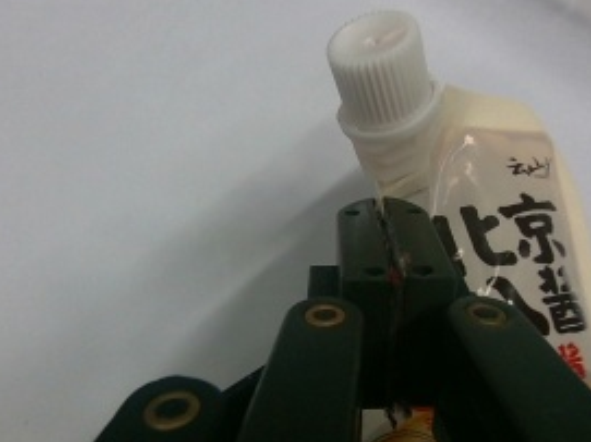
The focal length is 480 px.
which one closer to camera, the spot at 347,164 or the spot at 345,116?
the spot at 345,116

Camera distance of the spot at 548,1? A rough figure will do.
20 centimetres

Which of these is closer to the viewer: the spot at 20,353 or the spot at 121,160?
the spot at 20,353

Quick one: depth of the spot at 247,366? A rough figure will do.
13 centimetres

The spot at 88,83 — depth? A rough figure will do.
18 centimetres

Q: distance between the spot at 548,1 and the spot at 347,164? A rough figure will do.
12 centimetres

